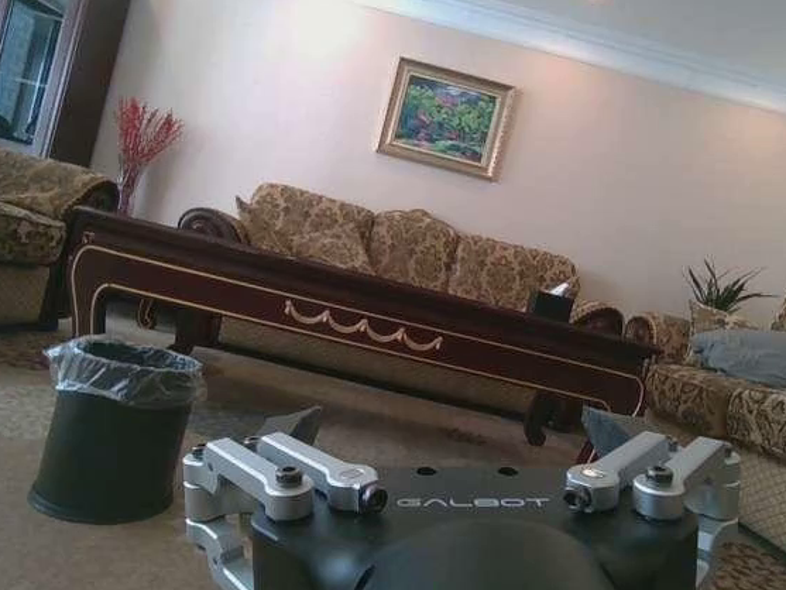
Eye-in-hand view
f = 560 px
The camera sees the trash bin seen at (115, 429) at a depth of 0.88 m.
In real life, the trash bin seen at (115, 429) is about 0.34 m long.
